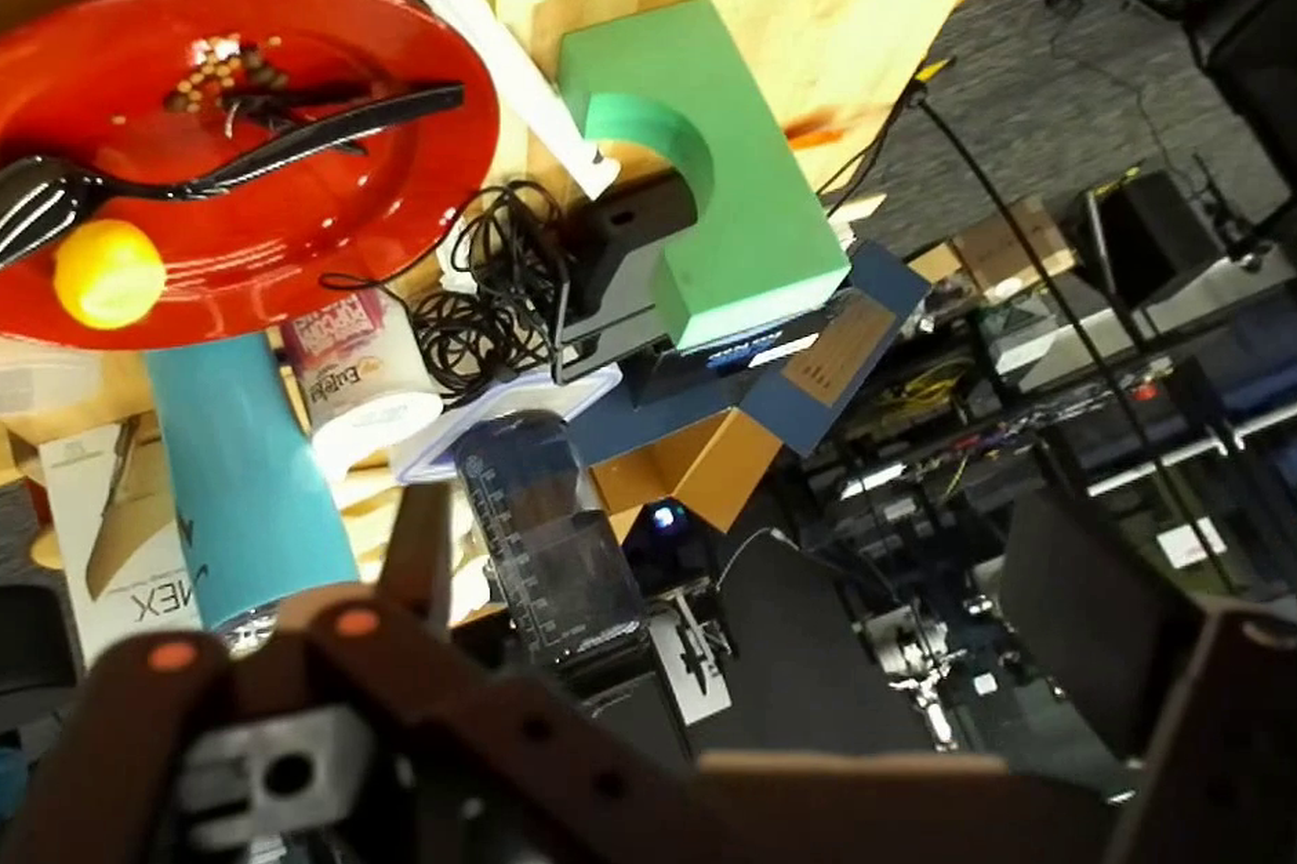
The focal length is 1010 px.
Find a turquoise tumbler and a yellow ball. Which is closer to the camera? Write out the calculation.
Turquoise tumbler: at (257, 467), depth ≈ 56.2 cm
Yellow ball: at (111, 273), depth ≈ 42.7 cm
Depths: 42.7 < 56.2
Closer: yellow ball
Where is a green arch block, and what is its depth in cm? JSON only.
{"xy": [751, 192], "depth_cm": 44.5}
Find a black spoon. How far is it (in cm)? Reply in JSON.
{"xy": [283, 148], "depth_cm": 41.6}
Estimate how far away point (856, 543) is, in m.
4.937
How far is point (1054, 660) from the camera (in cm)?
14.5
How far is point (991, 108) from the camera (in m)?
2.995
